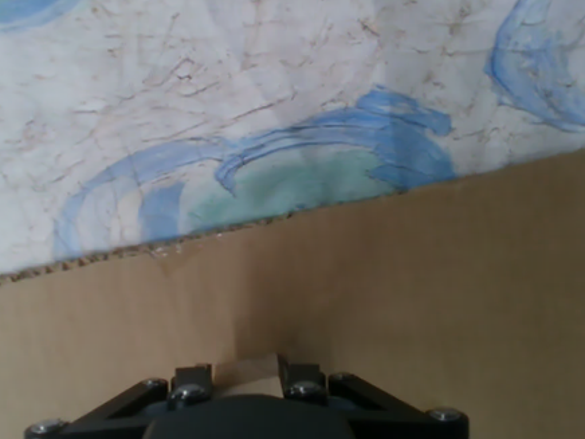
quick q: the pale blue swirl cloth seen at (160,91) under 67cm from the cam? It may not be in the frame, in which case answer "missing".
Yes.
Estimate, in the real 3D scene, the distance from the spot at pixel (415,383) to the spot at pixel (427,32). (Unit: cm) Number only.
16.3
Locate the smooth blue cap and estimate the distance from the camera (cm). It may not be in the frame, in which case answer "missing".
missing
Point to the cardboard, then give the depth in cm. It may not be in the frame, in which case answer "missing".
(430,279), 28.8cm
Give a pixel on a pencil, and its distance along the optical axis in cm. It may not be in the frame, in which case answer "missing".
missing
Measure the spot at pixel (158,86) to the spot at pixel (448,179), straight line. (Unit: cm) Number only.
14.0
